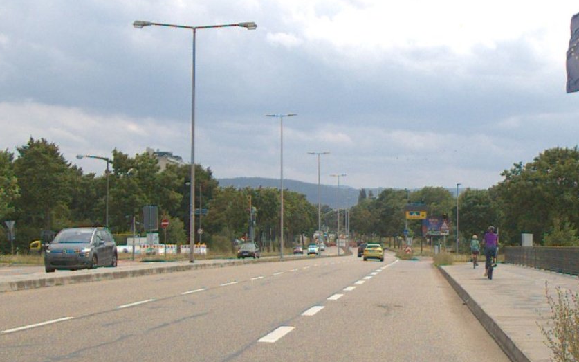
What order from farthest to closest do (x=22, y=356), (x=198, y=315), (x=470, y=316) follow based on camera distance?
(x=470, y=316)
(x=198, y=315)
(x=22, y=356)

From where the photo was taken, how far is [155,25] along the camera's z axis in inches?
1993

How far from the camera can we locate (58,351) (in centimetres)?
1371

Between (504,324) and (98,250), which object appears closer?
(504,324)

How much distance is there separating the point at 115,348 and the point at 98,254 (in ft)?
92.0

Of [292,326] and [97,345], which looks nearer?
[97,345]

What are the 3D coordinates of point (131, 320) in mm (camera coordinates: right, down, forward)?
(-2708, 2274, 19134)

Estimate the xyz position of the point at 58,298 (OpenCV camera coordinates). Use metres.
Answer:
(-4.98, 2.42, 24.12)

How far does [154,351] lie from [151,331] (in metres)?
2.91

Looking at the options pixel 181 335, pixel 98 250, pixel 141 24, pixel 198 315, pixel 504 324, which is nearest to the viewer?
pixel 181 335

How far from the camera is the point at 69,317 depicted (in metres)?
19.1

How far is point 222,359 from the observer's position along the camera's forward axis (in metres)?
13.3

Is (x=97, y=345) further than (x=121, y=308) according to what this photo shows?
No

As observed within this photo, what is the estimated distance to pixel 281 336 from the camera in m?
16.7

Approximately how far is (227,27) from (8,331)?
3501 centimetres

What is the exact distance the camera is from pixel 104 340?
1528 centimetres

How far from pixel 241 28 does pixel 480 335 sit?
33.8 metres

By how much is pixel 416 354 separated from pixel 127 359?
12.8ft

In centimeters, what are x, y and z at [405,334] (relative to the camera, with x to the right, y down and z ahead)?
(184, 232, 1756)

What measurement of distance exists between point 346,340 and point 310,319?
4.29 metres

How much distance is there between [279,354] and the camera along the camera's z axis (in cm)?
1418

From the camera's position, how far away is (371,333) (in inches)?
696

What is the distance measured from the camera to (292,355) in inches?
555
